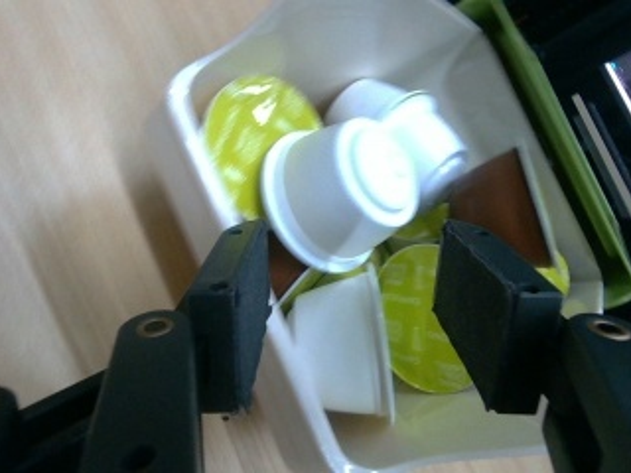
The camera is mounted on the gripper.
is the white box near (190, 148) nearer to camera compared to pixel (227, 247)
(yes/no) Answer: No
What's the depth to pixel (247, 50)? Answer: Approximately 13.2cm
